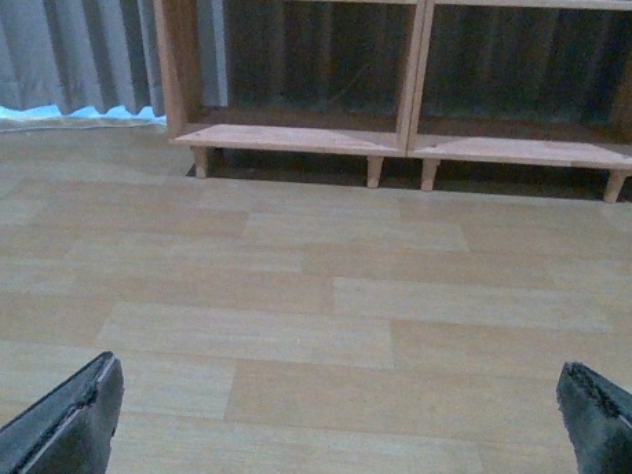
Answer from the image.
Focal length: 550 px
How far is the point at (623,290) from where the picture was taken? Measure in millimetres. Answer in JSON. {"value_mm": 1060}
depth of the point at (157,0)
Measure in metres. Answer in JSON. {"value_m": 1.213}
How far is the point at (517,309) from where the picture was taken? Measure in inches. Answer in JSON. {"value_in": 39.1}
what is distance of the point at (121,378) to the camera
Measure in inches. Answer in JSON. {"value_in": 4.0}
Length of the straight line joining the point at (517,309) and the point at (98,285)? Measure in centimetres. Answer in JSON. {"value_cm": 76.2}
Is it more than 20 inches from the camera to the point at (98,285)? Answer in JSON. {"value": true}
